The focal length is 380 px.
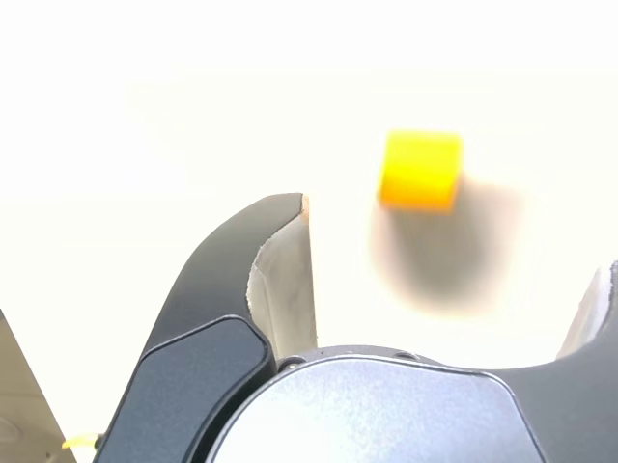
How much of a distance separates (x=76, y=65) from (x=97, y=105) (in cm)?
2.8

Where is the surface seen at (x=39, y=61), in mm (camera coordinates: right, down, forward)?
(-189, -121, 264)

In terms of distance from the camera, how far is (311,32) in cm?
22.1

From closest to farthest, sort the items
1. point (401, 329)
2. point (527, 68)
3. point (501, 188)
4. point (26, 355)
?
point (527, 68) < point (501, 188) < point (401, 329) < point (26, 355)

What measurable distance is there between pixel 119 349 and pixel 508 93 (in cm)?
38.1

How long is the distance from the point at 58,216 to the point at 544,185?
0.364 meters

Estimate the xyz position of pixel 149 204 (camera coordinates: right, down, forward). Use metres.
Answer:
(-0.121, -0.021, 0.291)

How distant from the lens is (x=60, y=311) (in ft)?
1.171

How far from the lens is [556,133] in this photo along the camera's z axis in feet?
0.703

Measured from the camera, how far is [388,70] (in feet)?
0.722

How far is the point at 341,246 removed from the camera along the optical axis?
0.270m

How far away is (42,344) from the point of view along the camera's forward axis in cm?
38.1

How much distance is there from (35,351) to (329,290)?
1.069 ft

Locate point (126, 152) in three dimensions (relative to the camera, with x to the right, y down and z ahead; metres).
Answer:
(-0.133, -0.059, 0.278)

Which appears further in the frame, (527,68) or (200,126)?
(200,126)

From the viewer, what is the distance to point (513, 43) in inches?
7.96

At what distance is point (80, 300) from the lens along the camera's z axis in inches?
13.62

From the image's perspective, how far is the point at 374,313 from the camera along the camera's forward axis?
0.286 metres

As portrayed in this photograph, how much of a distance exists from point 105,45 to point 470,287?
0.298 metres

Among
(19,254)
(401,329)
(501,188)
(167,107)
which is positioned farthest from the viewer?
(19,254)

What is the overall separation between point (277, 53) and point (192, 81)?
6.1 centimetres

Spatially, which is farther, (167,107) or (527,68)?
(167,107)

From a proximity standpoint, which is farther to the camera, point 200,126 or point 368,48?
point 200,126
